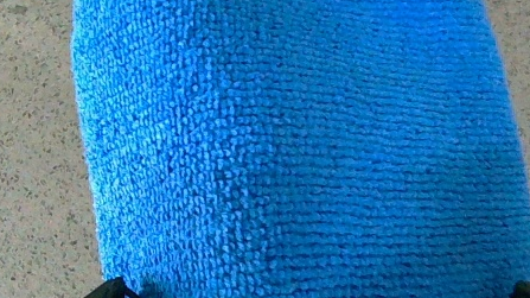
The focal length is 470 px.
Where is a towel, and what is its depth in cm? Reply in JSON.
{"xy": [305, 204], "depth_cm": 9.1}
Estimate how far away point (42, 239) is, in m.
0.27
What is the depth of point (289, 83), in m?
0.10
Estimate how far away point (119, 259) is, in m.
0.10
